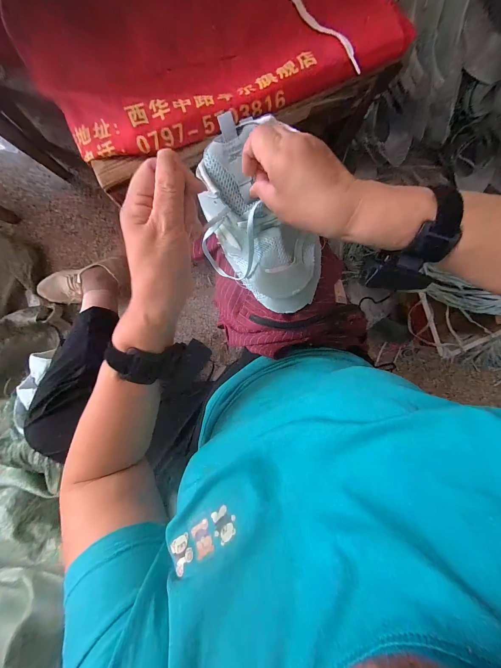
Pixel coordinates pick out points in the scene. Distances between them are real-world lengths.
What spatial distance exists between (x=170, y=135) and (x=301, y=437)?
35.9cm

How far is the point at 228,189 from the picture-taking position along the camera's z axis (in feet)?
0.97

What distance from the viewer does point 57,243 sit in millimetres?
749

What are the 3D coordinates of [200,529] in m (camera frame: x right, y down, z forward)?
(-0.041, 0.162, 0.207)

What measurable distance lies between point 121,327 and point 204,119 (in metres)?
0.26

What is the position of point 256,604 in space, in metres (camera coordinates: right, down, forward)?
(0.004, 0.172, 0.159)

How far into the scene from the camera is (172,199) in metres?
0.20

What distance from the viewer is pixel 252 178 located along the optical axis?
292 mm

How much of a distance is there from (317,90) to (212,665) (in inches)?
20.82

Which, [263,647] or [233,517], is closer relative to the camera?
[263,647]

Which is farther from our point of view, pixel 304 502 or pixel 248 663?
pixel 304 502

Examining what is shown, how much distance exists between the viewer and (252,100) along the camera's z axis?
29.2cm

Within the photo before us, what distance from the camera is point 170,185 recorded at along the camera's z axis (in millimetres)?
202

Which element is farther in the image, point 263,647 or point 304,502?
point 304,502

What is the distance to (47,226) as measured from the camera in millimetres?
731

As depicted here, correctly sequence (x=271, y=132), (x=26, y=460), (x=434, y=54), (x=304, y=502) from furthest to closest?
(x=26, y=460) > (x=434, y=54) > (x=271, y=132) > (x=304, y=502)

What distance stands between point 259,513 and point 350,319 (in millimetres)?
288

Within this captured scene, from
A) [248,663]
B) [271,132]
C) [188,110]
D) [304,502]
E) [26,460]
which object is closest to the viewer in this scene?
[248,663]

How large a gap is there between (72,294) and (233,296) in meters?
0.54

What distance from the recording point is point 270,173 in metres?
0.23

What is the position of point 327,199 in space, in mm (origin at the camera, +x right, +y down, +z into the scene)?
(68, -119, 221)

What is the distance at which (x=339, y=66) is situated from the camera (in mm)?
294

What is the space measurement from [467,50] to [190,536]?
2.944 feet
